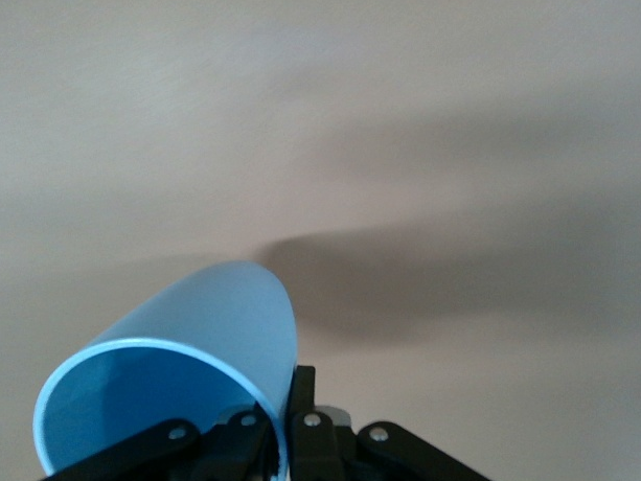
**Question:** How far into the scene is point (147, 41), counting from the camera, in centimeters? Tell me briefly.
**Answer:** Point (147, 41) lies at roughly 22cm from the camera.

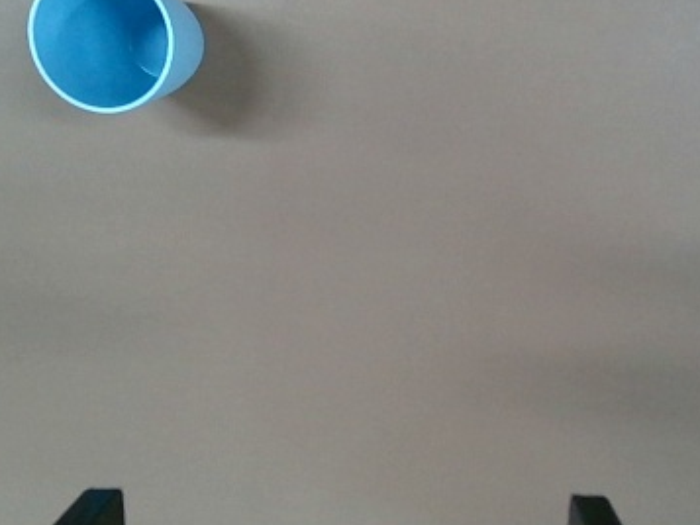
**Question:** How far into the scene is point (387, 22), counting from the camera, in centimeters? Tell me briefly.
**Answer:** Point (387, 22) lies at roughly 49cm from the camera.

